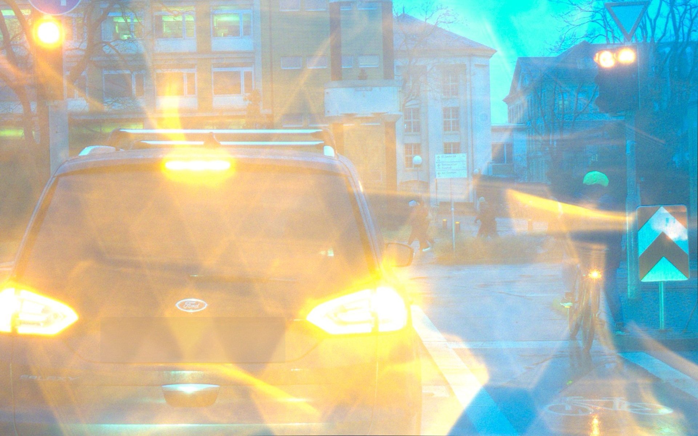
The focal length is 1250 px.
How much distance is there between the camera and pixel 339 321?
15.8 feet

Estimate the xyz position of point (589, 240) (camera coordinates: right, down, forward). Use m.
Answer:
(2.42, 0.27, 12.43)

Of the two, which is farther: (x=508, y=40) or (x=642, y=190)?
(x=508, y=40)

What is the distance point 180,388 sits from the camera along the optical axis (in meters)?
4.67

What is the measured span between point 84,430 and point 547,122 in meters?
8.77

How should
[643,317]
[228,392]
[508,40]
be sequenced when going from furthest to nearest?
[508,40], [643,317], [228,392]

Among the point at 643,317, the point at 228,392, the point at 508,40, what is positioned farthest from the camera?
the point at 508,40

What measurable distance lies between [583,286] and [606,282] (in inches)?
31.3

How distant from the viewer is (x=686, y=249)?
12.4 m

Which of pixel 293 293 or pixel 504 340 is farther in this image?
pixel 504 340

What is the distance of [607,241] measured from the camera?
12.5m

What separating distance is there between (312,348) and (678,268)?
8.40 meters

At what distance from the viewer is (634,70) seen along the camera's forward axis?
12.4 m

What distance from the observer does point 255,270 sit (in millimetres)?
4762

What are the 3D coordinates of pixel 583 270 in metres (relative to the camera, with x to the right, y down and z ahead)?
(2.37, 0.56, 12.47)

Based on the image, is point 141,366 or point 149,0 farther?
point 149,0

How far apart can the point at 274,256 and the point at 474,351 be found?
7.92 meters

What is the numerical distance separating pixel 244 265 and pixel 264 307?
0.18 meters

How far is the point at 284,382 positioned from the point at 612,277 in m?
7.54

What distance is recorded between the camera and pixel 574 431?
12.3 m

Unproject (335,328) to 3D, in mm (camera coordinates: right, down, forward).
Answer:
(-42, 433, 4720)

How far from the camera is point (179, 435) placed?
467 cm

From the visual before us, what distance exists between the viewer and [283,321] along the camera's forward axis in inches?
187
